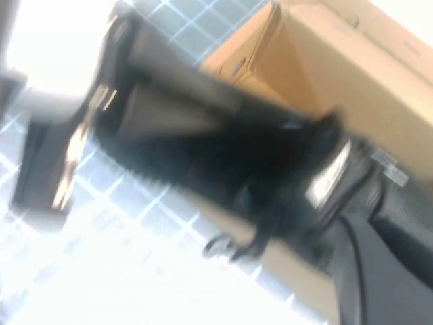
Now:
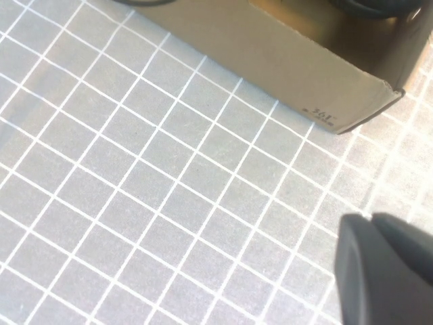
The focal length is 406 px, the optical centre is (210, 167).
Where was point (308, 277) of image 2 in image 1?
out of view
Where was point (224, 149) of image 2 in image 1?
out of view
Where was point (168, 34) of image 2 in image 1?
[197, 214]
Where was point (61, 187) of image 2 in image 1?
out of view
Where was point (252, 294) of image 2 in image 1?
out of view
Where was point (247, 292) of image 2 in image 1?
out of view
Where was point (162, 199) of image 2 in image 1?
out of view
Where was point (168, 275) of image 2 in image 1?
out of view
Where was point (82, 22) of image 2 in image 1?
[119, 193]
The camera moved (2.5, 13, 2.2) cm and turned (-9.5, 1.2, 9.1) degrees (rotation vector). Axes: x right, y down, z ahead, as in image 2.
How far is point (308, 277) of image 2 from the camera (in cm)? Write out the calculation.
Match in image 1: out of view, so can't triangulate
Depth by eye ~ 42.3 cm
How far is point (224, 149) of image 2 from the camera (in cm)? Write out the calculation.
Match in image 1: out of view, so can't triangulate
Depth by eye ~ 44.3 cm
